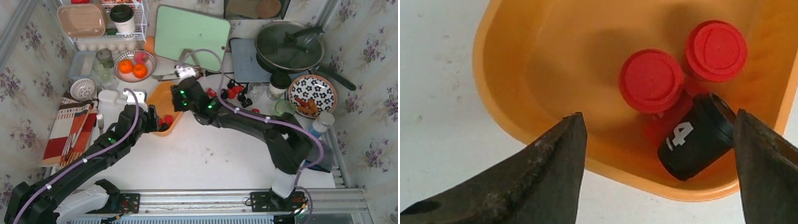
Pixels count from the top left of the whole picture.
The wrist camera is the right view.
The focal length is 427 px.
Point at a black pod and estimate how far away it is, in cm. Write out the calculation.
Position in the image: (696, 136)
Edges: (666, 170), (729, 108)
Size in pixels = √((729 - 666)² + (170 - 108)²) = 88 px
Actual size ≈ 4.7 cm
Depth = focal length × actual size / size in pixels = 427 × 4.7 / 88 = 22.8 cm
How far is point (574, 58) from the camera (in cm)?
27.9
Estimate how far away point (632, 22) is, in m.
0.29
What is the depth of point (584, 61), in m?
0.28
